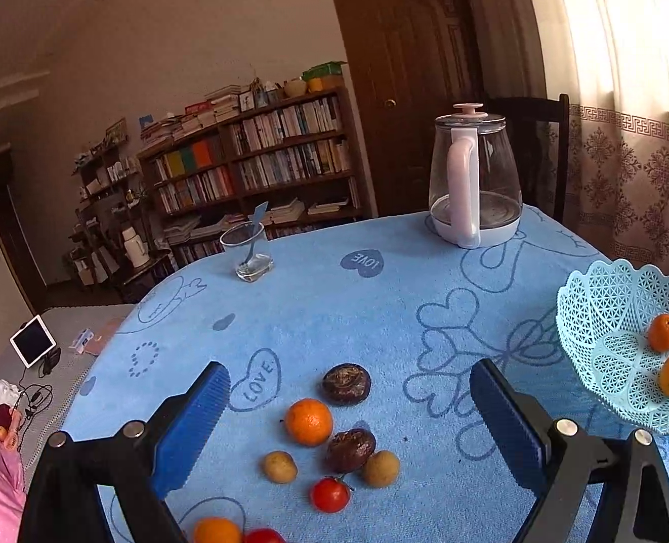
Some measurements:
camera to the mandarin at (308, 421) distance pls 0.22 m
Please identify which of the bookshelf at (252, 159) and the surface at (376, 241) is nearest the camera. the surface at (376, 241)
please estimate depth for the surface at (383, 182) 2.00 m
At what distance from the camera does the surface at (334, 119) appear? 1.71 m
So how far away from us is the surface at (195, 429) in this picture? 0.08 m
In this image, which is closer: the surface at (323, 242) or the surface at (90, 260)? the surface at (323, 242)
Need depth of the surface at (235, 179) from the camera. 2.00 m
